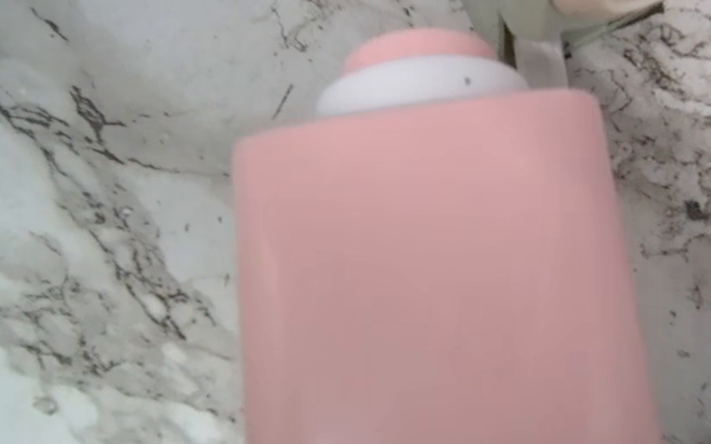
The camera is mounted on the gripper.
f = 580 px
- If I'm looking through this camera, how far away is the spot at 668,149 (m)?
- 0.139 metres
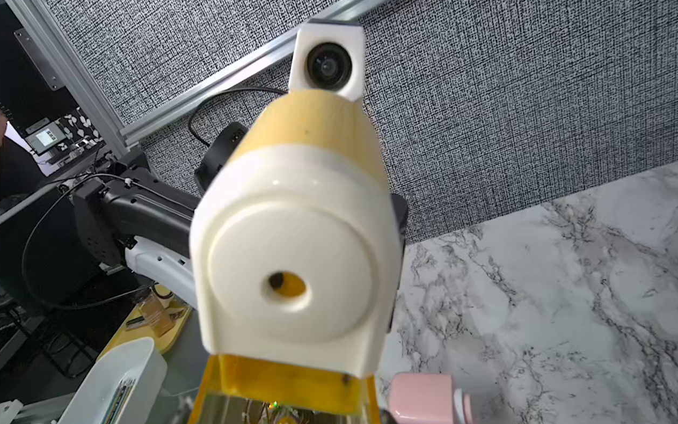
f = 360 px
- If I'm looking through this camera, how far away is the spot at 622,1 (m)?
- 0.596 metres
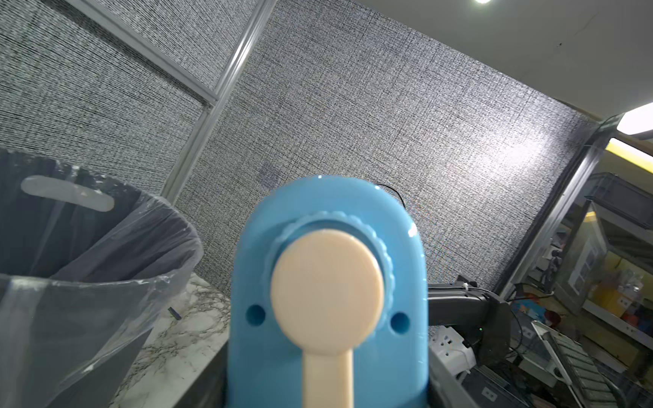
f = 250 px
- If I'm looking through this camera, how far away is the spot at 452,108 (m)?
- 0.710 metres
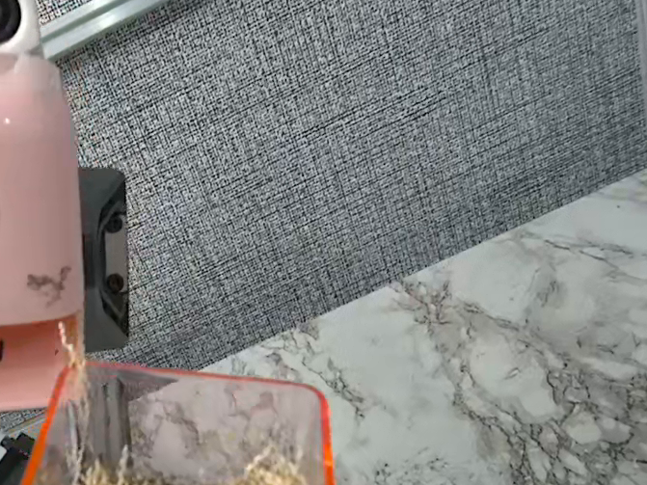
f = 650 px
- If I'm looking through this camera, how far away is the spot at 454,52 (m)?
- 0.822 metres
